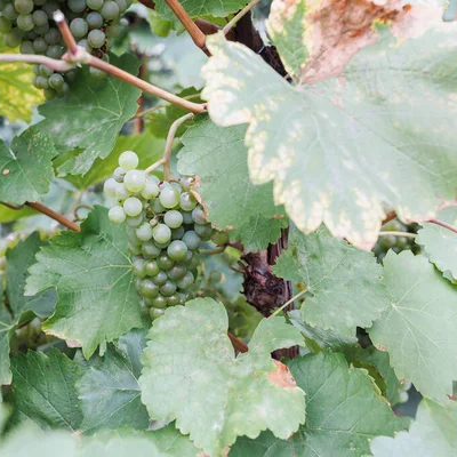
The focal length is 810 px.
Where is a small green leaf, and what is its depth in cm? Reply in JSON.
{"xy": [88, 283], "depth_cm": 63.4}
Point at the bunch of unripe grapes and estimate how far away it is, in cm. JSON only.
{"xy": [160, 233], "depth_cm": 57.4}
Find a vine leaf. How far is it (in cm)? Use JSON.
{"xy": [358, 129], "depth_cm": 50.2}
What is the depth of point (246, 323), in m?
0.828
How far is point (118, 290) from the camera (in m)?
0.636
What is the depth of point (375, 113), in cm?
50.6
